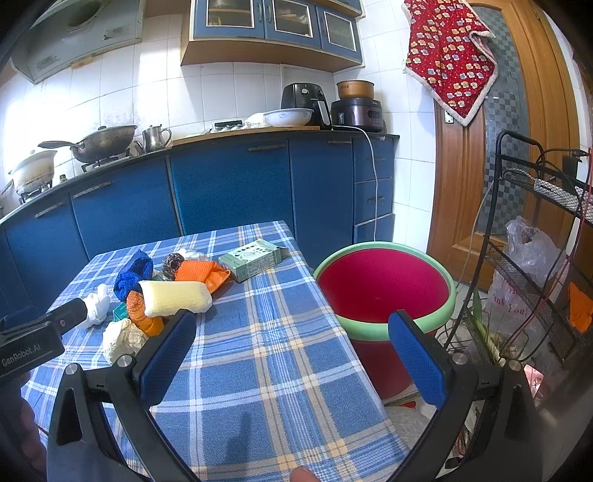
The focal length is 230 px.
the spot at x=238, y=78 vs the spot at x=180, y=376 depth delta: 86 cm
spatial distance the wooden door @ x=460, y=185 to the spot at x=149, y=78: 171 cm
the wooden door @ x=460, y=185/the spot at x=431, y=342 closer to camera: the spot at x=431, y=342
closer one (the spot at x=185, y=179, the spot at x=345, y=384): the spot at x=345, y=384
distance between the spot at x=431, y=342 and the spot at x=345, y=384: 12 cm
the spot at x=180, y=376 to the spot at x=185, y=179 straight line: 65 cm
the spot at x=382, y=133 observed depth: 117 cm
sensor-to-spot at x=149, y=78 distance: 77 cm
